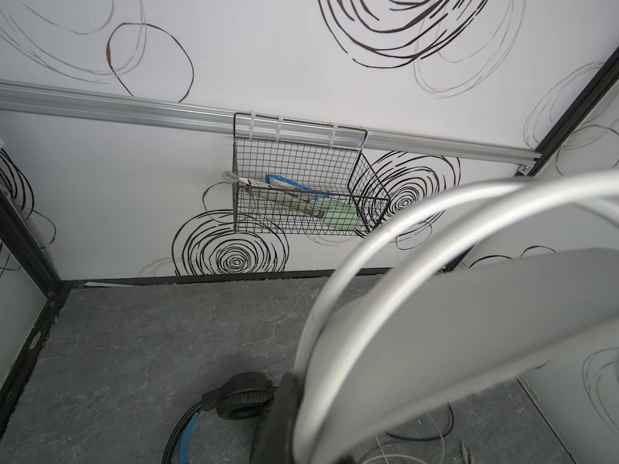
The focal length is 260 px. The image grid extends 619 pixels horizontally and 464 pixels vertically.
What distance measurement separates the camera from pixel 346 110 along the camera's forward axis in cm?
52.1

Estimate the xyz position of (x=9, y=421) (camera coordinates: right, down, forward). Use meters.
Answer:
(-0.515, 0.304, 0.426)

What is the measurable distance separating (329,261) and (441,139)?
0.438m

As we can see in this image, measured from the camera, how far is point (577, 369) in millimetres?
635

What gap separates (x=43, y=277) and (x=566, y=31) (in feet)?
3.949

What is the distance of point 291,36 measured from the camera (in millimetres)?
422

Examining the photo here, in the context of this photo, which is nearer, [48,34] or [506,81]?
[48,34]

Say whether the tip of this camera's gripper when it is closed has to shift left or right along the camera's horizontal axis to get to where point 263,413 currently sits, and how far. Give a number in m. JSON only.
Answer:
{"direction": "left", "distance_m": 0.082}

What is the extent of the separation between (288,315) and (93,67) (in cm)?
59.9

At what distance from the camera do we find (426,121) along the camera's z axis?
57.9cm

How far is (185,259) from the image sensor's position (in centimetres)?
69.8

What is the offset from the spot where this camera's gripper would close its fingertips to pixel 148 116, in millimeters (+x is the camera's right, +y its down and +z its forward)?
(-261, -228, 327)

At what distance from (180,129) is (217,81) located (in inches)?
4.42

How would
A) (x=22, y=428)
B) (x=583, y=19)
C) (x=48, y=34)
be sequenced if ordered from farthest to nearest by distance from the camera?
1. (x=583, y=19)
2. (x=22, y=428)
3. (x=48, y=34)

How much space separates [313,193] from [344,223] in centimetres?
7.5

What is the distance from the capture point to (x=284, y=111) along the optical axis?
495mm

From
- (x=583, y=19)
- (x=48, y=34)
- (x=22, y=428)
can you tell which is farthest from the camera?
(x=583, y=19)

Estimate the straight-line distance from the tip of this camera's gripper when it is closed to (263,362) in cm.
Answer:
55.3

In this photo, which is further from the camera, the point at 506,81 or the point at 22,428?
the point at 506,81

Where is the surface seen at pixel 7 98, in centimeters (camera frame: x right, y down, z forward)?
(-43.0, -17.9, 36.1)

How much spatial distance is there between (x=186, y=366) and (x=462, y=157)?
80.0 centimetres

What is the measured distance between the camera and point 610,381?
0.582m

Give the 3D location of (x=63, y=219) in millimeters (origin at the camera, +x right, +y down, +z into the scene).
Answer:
(-536, -26, 551)

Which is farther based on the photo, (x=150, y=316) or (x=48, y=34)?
(x=150, y=316)

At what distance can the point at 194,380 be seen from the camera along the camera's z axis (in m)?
0.531

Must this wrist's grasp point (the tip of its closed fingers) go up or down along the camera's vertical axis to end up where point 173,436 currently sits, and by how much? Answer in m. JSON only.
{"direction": "down", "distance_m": 0.277}

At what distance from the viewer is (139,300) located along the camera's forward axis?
62.1 centimetres
